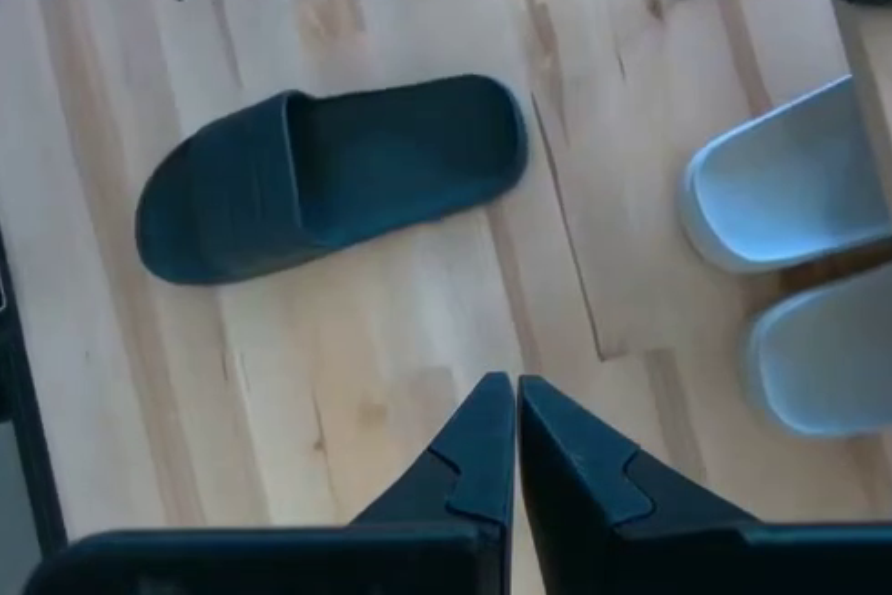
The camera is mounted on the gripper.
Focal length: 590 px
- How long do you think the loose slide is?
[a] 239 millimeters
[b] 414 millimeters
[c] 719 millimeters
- [a] 239 millimeters
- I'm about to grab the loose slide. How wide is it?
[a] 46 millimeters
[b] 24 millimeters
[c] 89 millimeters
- [c] 89 millimeters
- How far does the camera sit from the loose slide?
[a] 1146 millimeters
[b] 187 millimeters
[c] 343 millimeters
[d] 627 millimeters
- [c] 343 millimeters
